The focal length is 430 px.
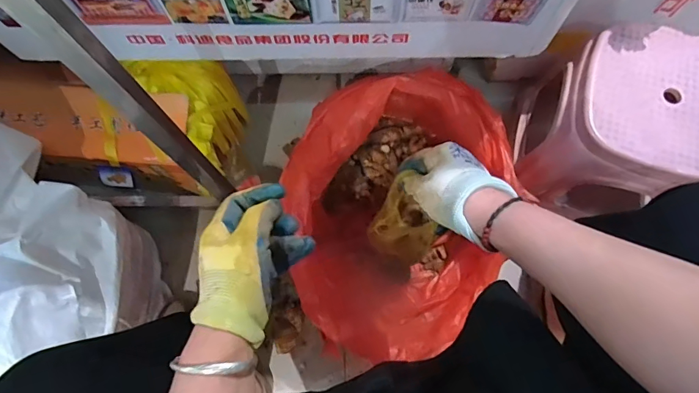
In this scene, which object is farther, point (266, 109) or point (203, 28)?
point (266, 109)

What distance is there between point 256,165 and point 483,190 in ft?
1.948

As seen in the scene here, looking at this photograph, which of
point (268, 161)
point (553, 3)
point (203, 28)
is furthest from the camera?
point (268, 161)

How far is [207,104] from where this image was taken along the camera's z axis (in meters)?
0.716

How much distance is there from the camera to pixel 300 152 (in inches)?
23.97

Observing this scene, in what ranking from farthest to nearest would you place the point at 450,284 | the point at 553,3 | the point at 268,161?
1. the point at 268,161
2. the point at 450,284
3. the point at 553,3

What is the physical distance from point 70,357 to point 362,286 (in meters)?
0.432

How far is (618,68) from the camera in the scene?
2.030ft

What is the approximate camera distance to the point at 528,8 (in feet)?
1.676

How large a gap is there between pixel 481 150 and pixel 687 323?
43.0 centimetres

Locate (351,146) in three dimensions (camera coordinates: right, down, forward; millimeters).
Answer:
(3, -70, 602)

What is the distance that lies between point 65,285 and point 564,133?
712mm

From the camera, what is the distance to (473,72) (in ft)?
2.965

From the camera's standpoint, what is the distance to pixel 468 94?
642 millimetres

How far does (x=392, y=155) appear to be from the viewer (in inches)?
32.41

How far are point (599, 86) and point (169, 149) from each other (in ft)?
1.958

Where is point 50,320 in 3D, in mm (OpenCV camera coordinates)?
(-344, 143, 490)

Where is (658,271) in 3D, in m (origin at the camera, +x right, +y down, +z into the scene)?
(0.201, 0.049, 0.276)

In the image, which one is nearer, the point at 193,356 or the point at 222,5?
the point at 193,356

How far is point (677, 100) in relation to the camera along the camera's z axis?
0.605m

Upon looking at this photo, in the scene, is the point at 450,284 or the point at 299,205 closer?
the point at 299,205

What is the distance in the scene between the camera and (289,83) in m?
0.901

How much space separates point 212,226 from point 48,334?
28.0cm
